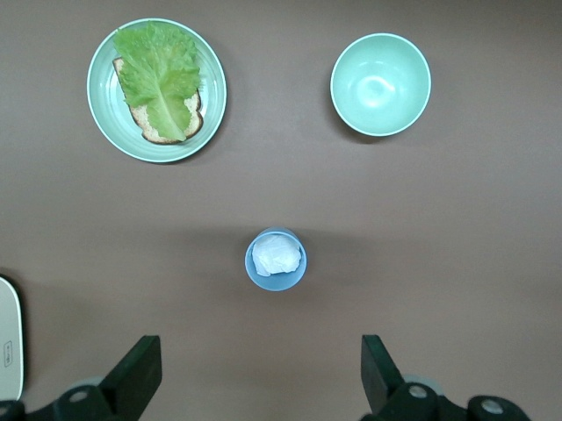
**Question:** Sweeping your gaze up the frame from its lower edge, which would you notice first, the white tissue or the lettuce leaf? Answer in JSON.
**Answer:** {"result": "the white tissue"}

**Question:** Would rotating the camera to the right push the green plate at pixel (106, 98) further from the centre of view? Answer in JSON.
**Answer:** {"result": "yes"}

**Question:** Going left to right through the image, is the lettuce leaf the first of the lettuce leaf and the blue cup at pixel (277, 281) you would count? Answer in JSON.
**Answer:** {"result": "yes"}

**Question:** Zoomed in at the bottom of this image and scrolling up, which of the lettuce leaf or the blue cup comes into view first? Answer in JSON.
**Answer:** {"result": "the blue cup"}

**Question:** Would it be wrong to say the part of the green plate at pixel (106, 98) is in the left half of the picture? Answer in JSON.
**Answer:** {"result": "no"}

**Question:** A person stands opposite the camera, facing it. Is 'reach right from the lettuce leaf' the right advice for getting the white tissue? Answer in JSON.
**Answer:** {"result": "no"}

